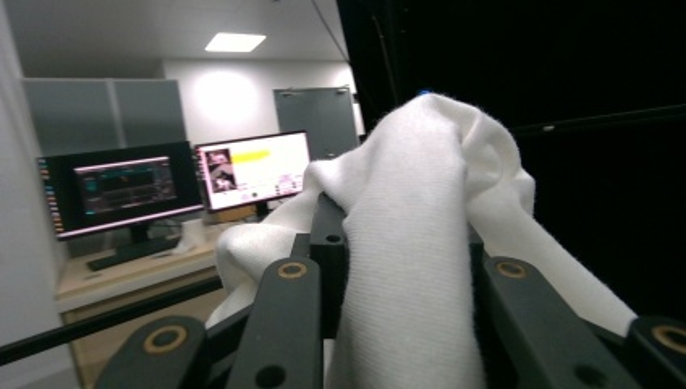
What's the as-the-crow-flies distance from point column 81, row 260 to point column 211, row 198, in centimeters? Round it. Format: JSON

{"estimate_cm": 64}

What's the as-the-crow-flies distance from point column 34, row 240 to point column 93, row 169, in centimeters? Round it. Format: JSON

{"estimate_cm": 54}

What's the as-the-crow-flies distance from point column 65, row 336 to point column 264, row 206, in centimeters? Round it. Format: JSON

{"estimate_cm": 111}

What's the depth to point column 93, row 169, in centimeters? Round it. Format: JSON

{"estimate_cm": 157}

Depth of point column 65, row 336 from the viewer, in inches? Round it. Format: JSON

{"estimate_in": 36}

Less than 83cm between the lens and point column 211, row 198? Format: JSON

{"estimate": false}

